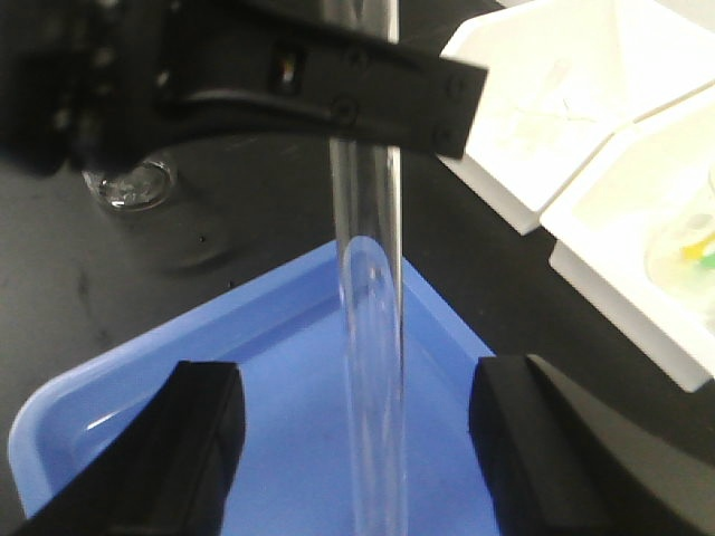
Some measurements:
- depth difference (point (221, 252) farther than point (353, 59)): 13.1 inches
- depth difference (point (635, 211) farther than point (521, 474)): 15.1 inches
- depth difference (point (161, 284) farther than point (127, 39)): 12.5 inches
- point (384, 158) depth from viewpoint: 5.4 inches
- point (161, 284) distance from point (221, 252): 2.0 inches
- 3D dist point (635, 211) to point (127, 39): 18.1 inches
- distance from point (521, 474) to point (384, 158): 3.2 inches
